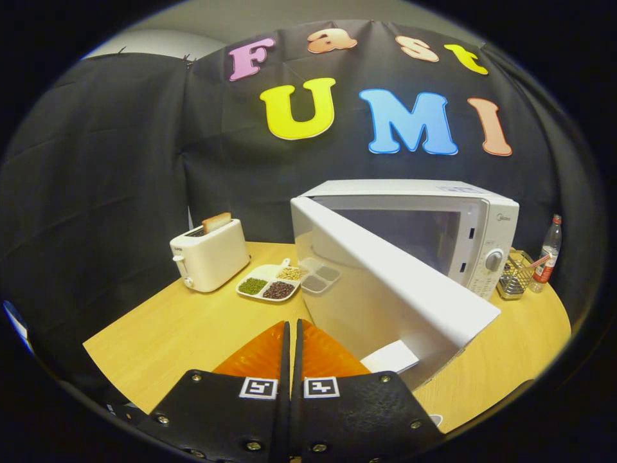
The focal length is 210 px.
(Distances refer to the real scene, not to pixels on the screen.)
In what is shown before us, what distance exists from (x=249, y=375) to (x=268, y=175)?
31.23 inches

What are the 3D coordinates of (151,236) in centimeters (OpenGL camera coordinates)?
(-64.5, -1.8, -69.4)

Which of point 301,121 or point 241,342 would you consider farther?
point 301,121

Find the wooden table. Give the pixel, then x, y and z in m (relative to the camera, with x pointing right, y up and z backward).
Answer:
[169, 334], at (-0.291, -0.247, -0.322)

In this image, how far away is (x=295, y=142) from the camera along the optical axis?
0.724 m

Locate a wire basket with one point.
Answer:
(514, 276)

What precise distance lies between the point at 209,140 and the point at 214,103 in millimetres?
221

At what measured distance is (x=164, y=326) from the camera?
0.343 meters

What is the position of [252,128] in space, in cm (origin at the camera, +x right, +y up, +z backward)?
(-22.0, 47.8, -73.5)

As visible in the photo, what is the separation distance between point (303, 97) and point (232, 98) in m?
0.324

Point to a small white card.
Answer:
(391, 357)

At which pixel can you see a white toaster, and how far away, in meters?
(209, 253), 0.470 meters

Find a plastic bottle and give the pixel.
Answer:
(548, 247)

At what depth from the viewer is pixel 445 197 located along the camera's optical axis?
0.885ft

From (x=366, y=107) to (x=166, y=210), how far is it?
36.45 inches

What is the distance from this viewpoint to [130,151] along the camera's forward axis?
54.5 centimetres

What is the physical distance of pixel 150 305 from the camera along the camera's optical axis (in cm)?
41.7

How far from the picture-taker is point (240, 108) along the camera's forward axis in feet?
2.342

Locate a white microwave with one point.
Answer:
[488,225]

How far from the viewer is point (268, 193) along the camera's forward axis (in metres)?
0.803

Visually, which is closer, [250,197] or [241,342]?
[241,342]

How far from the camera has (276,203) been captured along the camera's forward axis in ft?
2.655
